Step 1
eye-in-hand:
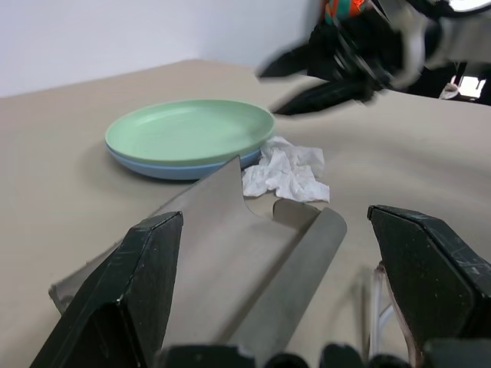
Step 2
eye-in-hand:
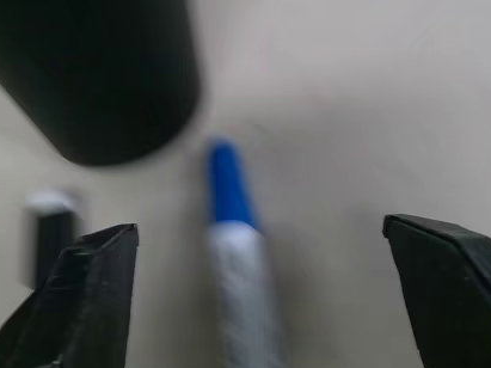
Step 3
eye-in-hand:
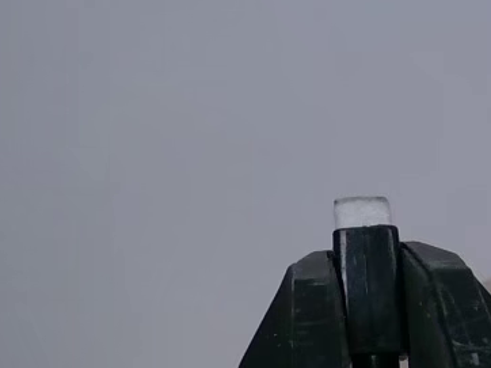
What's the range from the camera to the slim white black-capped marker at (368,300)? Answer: 8.7cm.
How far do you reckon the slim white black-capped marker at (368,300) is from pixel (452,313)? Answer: 2.0cm.
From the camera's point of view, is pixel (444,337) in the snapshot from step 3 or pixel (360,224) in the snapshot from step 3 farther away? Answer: Pixel (360,224) in the snapshot from step 3.
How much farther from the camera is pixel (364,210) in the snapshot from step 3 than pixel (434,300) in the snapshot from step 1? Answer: 3.0cm.
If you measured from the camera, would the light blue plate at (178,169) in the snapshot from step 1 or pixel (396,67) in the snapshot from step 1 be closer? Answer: Pixel (396,67) in the snapshot from step 1.
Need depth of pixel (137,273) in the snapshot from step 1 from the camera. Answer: 6.5cm.
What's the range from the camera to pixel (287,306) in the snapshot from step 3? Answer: 7.6cm.
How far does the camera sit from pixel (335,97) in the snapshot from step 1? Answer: 24.6cm.
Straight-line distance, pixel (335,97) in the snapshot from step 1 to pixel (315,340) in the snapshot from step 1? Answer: 18.1cm.
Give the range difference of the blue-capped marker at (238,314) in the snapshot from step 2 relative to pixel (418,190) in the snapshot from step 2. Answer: -2.1cm.
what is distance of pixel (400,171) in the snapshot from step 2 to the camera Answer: 15.0cm.
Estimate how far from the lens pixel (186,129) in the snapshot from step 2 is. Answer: 16.6cm.
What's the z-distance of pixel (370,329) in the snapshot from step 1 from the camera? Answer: 16.7cm.
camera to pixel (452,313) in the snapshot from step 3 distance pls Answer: 6.9cm.
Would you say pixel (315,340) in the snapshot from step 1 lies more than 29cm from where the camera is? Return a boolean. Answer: False
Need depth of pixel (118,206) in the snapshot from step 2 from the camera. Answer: 15.3cm.
